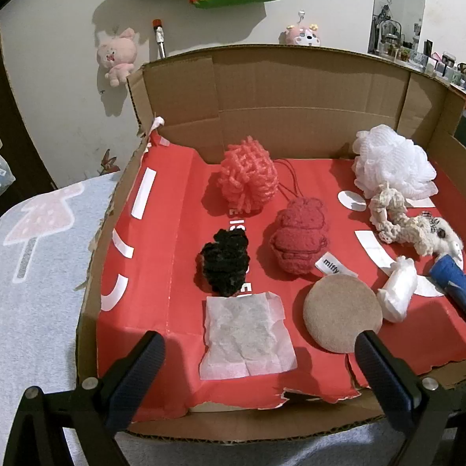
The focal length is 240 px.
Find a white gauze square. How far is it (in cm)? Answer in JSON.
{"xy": [245, 341], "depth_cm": 14.3}
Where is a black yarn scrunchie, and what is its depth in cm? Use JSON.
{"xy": [224, 263], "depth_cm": 15.3}
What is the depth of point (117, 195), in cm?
14.1
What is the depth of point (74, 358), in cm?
14.1
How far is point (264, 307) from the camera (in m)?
0.16
